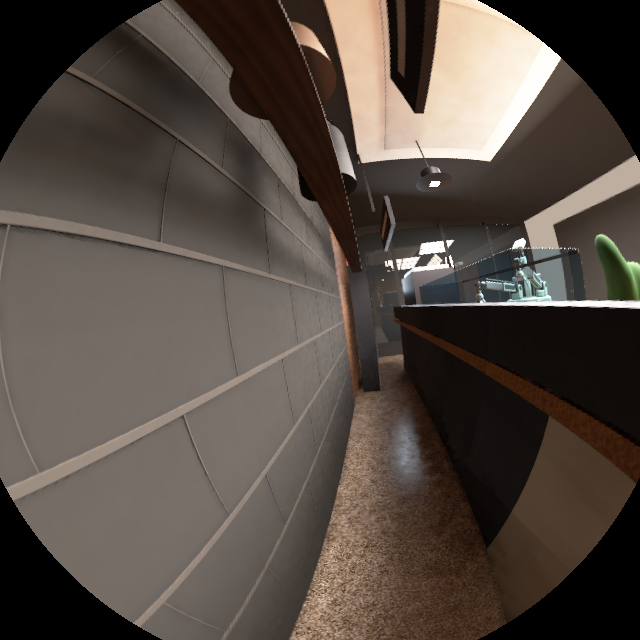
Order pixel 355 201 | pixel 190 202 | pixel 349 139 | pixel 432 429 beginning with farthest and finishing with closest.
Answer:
1. pixel 355 201
2. pixel 349 139
3. pixel 432 429
4. pixel 190 202

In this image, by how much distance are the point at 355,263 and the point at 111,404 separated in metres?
1.725

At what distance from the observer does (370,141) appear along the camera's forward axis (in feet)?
6.112

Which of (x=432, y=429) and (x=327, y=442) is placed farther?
(x=432, y=429)

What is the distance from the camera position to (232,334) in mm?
464

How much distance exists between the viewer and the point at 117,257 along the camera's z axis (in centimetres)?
19.4

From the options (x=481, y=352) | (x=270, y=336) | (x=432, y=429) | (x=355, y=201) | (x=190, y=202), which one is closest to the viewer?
(x=190, y=202)

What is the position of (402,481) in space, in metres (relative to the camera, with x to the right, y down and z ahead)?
(0.578, 1.131, 1.129)

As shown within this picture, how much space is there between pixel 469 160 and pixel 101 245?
3.877m

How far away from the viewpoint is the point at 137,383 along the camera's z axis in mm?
212

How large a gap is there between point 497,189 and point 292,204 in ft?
14.588

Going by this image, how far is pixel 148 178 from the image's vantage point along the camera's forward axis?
0.743ft

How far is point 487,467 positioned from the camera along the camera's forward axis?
0.640 m

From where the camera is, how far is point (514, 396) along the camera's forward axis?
536mm

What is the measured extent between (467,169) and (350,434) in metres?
4.120

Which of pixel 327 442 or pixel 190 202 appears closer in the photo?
pixel 190 202

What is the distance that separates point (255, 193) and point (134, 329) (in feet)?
2.015

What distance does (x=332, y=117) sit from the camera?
4.927ft

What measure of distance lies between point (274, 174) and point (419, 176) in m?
3.058

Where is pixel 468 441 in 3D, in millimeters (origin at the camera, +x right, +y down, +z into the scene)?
(881, 721, 917)

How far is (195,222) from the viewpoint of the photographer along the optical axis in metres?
0.360

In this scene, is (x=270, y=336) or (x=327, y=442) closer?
(x=270, y=336)

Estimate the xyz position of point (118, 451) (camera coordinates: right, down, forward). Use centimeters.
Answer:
(-25.6, 16.7, 14.8)
